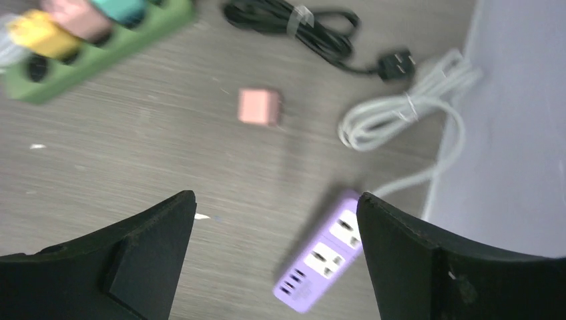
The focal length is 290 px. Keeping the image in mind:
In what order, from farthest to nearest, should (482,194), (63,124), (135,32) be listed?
(63,124) → (135,32) → (482,194)

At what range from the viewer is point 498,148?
0.293m

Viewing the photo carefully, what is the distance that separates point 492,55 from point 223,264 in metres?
0.412

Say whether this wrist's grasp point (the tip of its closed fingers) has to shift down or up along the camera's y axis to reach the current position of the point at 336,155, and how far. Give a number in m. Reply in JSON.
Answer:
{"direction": "up", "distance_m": 0.029}

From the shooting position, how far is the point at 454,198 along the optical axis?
0.342 metres

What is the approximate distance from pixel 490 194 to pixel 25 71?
0.544 meters

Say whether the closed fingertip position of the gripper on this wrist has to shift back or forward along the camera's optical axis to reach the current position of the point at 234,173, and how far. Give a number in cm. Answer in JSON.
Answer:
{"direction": "forward", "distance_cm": 22.5}

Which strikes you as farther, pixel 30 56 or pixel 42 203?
pixel 42 203

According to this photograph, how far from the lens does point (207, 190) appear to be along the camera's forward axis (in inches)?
14.84

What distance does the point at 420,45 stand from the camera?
35.9 centimetres

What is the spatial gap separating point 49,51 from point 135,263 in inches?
13.84

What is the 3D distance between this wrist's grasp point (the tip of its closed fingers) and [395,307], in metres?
0.073

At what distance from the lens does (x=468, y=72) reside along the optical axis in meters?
0.351

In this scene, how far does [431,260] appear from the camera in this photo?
0.077m

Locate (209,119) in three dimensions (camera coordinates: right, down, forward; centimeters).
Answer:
(-9.0, -5.7, 37.1)

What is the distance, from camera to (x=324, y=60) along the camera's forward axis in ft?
1.187

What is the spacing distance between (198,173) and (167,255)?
269 millimetres

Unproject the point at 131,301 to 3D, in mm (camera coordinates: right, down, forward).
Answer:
(-45, 42, 87)

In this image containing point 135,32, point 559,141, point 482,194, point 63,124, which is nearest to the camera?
point 559,141

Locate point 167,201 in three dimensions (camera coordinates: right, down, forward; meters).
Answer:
(-0.049, 0.017, 0.127)

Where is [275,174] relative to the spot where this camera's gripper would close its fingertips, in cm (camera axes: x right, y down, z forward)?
(-0.2, -0.4, 22.3)

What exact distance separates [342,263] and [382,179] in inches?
4.59

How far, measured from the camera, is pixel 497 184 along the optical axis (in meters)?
0.286

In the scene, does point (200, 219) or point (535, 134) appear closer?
point (535, 134)

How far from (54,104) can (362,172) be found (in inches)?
16.26

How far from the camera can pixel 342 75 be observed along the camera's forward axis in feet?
1.188
